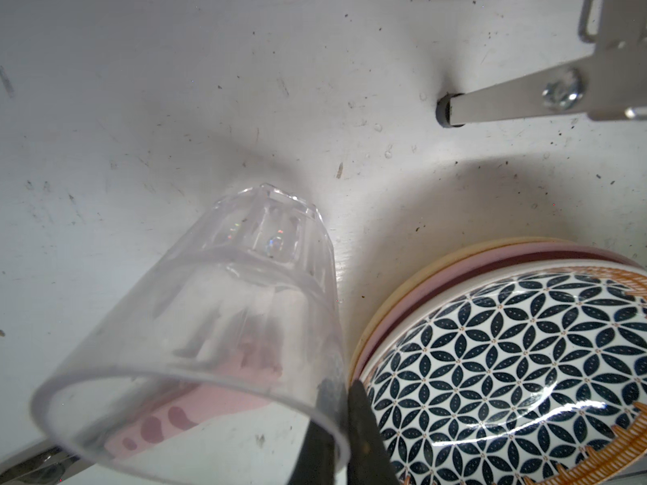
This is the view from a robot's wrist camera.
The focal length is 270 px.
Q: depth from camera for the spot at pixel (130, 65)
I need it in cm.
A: Somewhere near 13.1 centimetres.
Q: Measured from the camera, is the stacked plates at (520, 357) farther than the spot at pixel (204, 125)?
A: Yes
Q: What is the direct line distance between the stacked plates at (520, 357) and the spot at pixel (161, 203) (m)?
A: ~0.242 metres
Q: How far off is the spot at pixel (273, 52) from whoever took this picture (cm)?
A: Around 13.0 centimetres.
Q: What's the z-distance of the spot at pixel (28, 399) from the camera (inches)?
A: Around 7.7 inches.
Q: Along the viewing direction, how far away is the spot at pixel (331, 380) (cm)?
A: The spot at pixel (331, 380) sits about 8.8 centimetres away.
